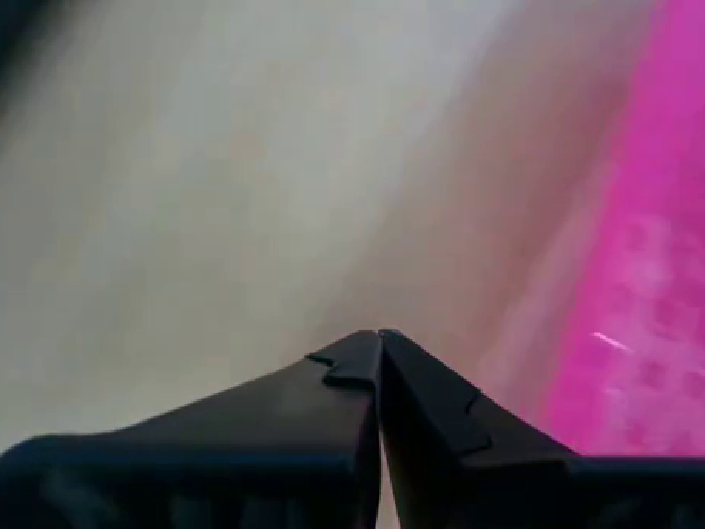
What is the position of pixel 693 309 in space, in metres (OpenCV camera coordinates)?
(0.104, 0.014, 0.155)

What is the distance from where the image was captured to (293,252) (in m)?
0.14

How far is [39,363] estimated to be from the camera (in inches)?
5.17

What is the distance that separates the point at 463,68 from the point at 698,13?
77 mm

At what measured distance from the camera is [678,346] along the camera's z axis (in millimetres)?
154

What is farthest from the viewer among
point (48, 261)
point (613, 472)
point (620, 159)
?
point (620, 159)

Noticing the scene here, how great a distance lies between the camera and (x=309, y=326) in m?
0.14

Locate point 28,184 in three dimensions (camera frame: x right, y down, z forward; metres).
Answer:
(-0.089, -0.022, 0.132)

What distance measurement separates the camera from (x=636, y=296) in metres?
0.15

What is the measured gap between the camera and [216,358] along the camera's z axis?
0.450 feet

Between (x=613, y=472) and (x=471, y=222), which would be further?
(x=471, y=222)

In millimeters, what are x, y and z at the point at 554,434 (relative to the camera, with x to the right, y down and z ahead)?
(60, 50, 149)

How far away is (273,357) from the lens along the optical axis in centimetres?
13.9

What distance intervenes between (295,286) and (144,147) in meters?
0.06

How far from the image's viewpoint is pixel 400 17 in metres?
0.14

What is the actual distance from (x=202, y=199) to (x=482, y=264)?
0.269 feet

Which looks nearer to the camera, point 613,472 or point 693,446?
point 613,472

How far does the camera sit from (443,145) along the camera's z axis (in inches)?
5.76

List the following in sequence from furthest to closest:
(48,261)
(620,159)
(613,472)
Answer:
1. (620,159)
2. (48,261)
3. (613,472)

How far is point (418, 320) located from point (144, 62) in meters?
0.11

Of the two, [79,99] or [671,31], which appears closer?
[79,99]

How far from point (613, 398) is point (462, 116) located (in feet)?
0.31

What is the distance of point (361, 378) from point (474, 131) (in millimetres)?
95
